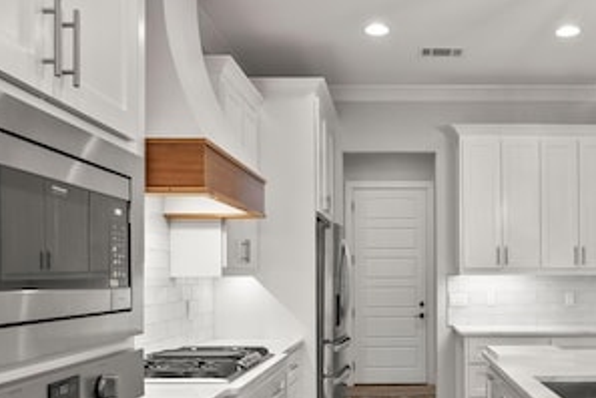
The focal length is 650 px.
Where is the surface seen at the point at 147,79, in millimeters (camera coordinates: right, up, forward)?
(-541, 432, 2657)

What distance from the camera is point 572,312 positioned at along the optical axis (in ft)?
16.7

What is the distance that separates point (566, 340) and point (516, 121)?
6.17ft

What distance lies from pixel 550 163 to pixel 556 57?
2.72 feet

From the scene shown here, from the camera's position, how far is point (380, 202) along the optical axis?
22.2ft

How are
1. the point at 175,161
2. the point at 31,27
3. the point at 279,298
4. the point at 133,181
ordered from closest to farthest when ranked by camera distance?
the point at 31,27, the point at 133,181, the point at 175,161, the point at 279,298

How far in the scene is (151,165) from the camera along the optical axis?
2.62 m

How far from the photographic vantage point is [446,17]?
13.1 feet

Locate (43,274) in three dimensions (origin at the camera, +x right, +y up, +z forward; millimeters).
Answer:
(-402, -128, 1132)

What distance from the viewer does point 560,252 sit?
192 inches

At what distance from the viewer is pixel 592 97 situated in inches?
206

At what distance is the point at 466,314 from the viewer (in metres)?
5.23

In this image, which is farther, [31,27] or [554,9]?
[554,9]

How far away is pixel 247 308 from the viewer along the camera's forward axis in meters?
4.27

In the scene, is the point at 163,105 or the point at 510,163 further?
the point at 510,163

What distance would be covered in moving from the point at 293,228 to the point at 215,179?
1.73 meters

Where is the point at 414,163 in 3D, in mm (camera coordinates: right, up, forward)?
(1221, 356, 6749)

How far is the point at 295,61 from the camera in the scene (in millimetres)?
4930

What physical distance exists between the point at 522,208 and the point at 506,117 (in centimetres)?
85

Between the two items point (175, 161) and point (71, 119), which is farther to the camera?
point (175, 161)

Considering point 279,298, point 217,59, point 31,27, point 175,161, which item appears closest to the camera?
point 31,27

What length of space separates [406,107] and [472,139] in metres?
0.69

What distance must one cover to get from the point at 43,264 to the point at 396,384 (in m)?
5.93
